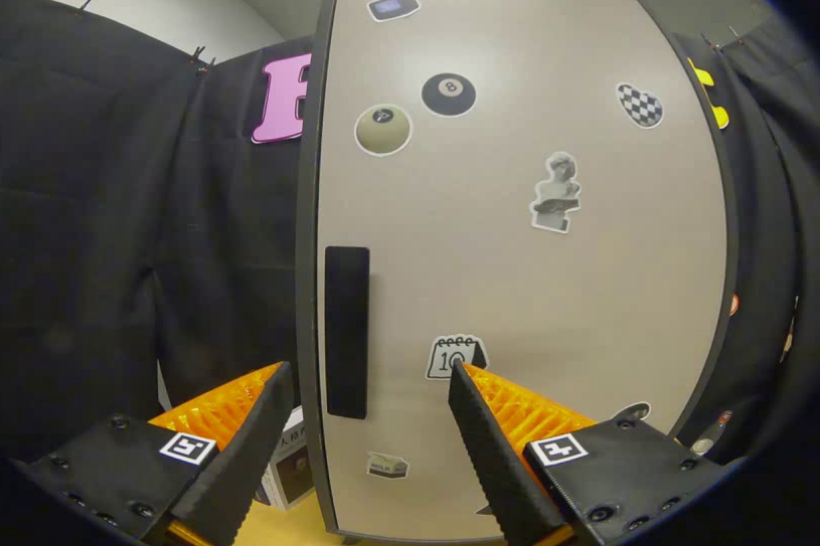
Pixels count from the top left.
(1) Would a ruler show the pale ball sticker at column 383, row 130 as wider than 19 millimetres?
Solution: Yes
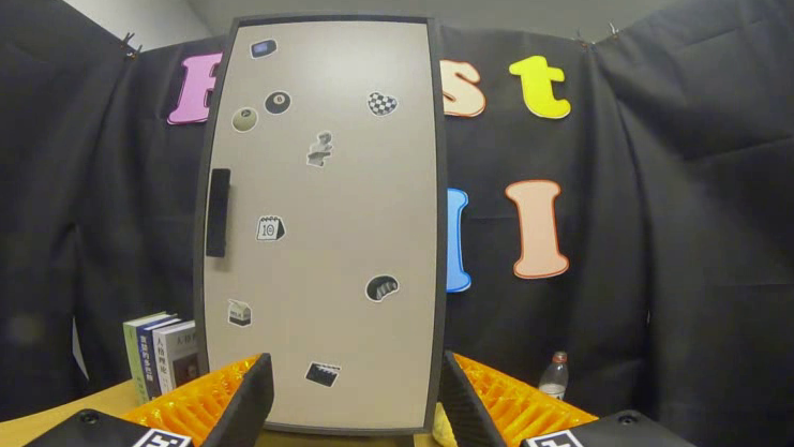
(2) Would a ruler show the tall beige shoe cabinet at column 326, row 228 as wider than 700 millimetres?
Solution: No
